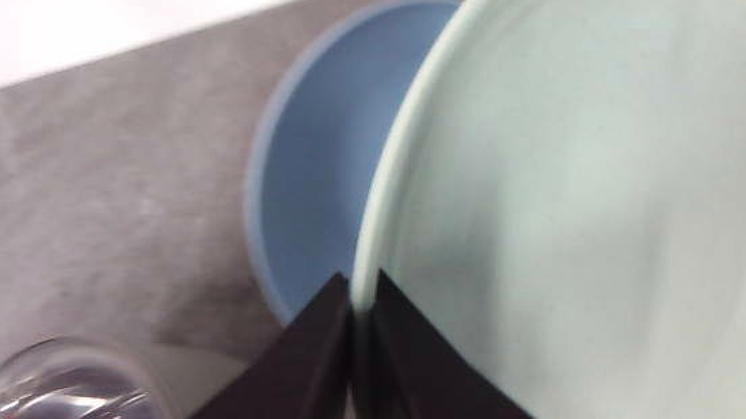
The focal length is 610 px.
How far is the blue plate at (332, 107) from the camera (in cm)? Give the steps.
Physical span: about 15.1 cm
Edges: (266, 297), (383, 3)
Span in the image = sqrt((383 - 266)^2 + (297 - 3)^2) = 316 px
Depth = focal length * physical span / span in the image = 610 * 15.1 / 316 = 29.1 cm
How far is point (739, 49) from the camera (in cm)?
16.8
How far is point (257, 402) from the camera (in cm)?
7.8
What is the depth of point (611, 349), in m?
0.167
